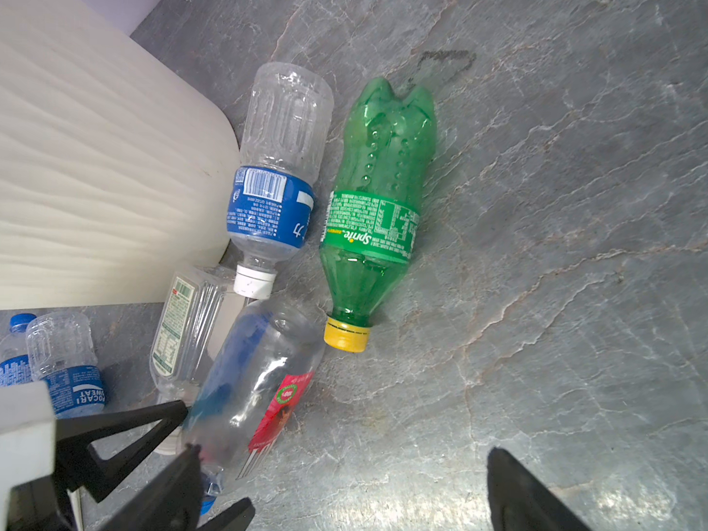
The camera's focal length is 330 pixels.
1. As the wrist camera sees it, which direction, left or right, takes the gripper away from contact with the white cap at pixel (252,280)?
right
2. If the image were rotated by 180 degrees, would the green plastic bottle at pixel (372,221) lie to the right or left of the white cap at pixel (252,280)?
left
